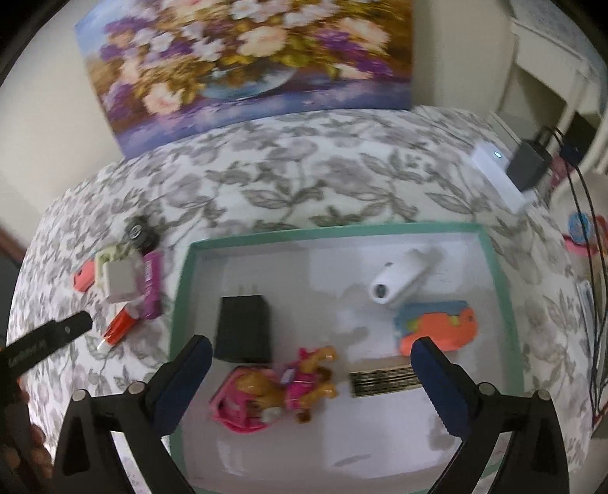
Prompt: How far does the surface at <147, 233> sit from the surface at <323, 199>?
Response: 0.213 m or so.

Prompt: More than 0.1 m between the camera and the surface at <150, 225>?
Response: yes

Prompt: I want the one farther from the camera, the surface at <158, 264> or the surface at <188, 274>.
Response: The farther one is the surface at <158, 264>.

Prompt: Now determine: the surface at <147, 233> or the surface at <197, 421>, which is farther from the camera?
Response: The farther one is the surface at <147, 233>.

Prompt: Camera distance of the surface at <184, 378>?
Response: Close to 0.075 m.

